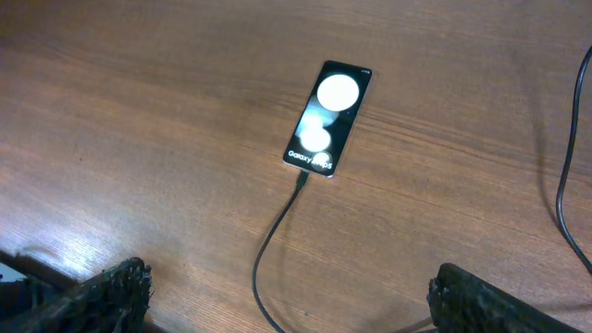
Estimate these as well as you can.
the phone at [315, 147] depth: 397 millimeters
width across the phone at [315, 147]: 70 millimeters
